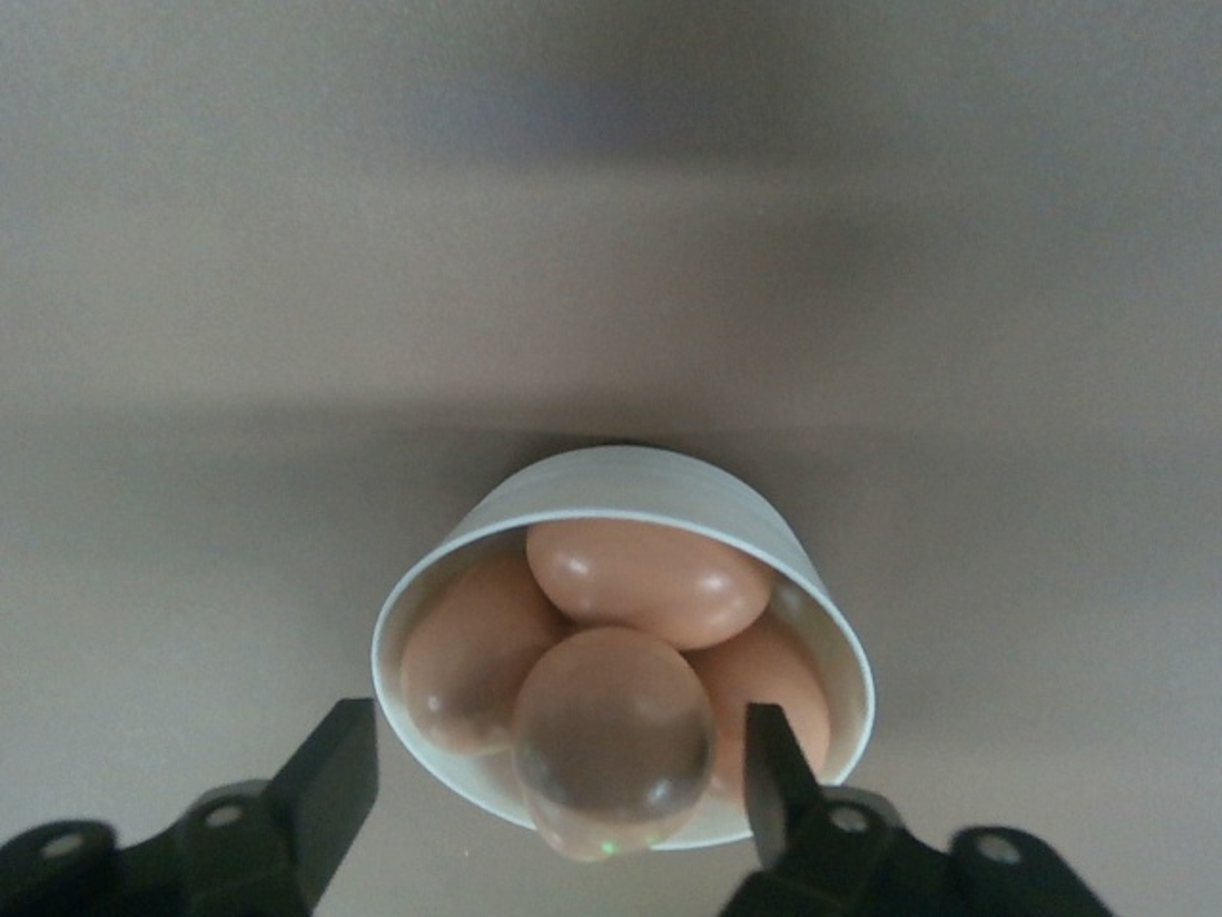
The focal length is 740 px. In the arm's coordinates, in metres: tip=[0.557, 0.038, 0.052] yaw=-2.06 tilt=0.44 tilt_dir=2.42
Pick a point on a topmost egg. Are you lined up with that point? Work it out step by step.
Topmost egg: at (611, 734)
Where the gripper would land: (567, 730)
Error right in the picture ~ 0.012 m
Error up in the picture ~ 0.020 m
Picture right, in the arm's axes = (cos(yaw), sin(yaw)) = (cos(-2.06), sin(-2.06)) = (-0.470, -0.883)
Picture up, in the arm's axes = (-sin(yaw), cos(yaw)) = (0.883, -0.470)
Move = error right * picture right + error up * picture up = 0.012 * (-0.470, -0.883) + 0.020 * (0.883, -0.470) = (0.012, -0.020) m
Goal = tip + move = (0.557, 0.038) + (0.012, -0.020) = (0.569, 0.018) m
Distance to move = sqrt(0.012**2 + (-0.020)**2) = 0.023 m
Lined up (within 0.02 m)? 0.023 >= 0.02, so no
